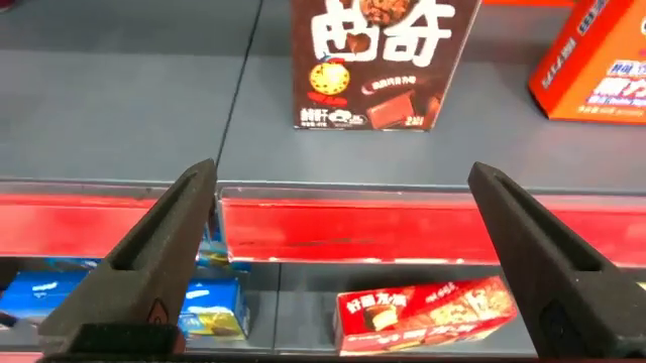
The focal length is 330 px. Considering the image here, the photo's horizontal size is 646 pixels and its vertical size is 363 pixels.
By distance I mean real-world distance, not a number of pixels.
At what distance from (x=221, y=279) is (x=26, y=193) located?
0.884 ft

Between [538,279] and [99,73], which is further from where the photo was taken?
[99,73]

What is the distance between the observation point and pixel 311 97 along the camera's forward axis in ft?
0.655

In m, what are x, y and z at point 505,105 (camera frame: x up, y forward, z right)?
(0.056, 0.244, 0.136)

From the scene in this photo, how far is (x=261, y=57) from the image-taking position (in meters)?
0.265

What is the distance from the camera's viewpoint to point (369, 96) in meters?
0.200

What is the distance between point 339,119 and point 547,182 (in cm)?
13.5

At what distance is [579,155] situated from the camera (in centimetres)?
21.6

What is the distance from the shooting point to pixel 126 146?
20.5 centimetres

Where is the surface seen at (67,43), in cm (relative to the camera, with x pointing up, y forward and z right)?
(11.3, 26.9, -20.9)

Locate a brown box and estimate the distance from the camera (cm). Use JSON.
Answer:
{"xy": [379, 61], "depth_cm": 18.2}

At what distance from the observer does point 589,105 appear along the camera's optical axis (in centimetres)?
22.3

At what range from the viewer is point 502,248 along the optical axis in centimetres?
10.2

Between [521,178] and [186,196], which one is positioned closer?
[186,196]

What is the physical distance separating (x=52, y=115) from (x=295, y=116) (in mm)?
164

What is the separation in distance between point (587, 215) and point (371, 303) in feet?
0.945

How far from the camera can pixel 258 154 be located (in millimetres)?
205

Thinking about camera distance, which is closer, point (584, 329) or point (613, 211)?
point (584, 329)

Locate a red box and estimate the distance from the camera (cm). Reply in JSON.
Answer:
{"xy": [424, 313], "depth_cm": 43.0}
